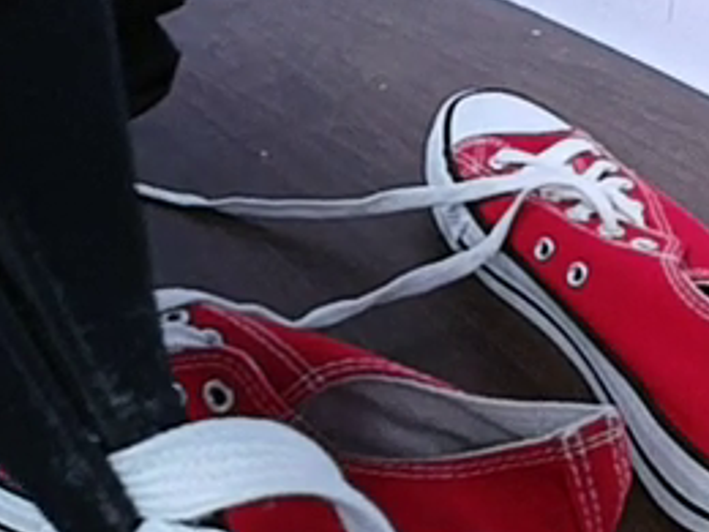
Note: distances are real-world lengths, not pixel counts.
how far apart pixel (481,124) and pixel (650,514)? 18.9 centimetres
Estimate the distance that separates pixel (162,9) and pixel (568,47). 51.7 centimetres
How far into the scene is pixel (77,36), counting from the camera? 9.3 centimetres
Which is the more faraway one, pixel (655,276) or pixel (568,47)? Pixel (568,47)
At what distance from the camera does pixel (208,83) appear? 54.3 centimetres
